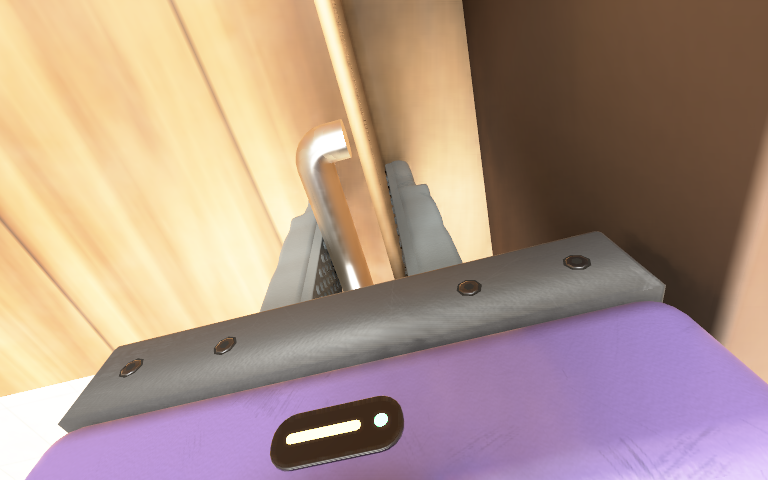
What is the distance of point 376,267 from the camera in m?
0.23

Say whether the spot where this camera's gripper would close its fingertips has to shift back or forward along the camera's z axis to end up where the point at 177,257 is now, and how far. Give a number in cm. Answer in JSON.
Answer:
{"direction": "forward", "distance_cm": 3.0}

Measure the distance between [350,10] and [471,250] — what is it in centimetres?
13.2

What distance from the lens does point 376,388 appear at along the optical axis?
5.4 cm

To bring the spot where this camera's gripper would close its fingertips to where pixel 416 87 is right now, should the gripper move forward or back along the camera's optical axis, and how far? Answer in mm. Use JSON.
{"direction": "back", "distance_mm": 22}

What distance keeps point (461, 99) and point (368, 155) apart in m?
0.11

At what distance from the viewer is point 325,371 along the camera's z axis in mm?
63

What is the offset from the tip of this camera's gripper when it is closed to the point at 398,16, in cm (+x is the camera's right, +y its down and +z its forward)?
(1.6, -6.8, -3.5)

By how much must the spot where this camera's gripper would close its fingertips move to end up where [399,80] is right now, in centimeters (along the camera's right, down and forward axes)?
(1.7, -4.7, -2.4)

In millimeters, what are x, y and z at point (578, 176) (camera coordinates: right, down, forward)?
(49, -16, 90)

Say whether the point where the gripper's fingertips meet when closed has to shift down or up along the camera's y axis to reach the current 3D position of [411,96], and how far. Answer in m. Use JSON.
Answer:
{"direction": "up", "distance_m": 0.041}

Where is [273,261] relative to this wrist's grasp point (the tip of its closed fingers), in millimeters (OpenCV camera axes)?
(-58, 38, 35)

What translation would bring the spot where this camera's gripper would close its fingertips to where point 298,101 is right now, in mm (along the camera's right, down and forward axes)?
(-32, -44, -7)

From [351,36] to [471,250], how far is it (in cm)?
12.4

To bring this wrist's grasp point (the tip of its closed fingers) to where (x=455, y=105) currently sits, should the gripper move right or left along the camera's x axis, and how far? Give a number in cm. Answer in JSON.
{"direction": "right", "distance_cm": 4.3}

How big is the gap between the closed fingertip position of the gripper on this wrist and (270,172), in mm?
53

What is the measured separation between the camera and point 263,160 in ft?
0.62

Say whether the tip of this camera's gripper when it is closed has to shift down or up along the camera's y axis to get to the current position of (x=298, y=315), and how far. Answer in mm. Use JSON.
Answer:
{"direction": "down", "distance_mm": 40}

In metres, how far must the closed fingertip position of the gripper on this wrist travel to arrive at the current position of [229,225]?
0.08

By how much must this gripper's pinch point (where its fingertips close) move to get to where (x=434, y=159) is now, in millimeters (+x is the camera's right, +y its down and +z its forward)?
(35, -16, -6)
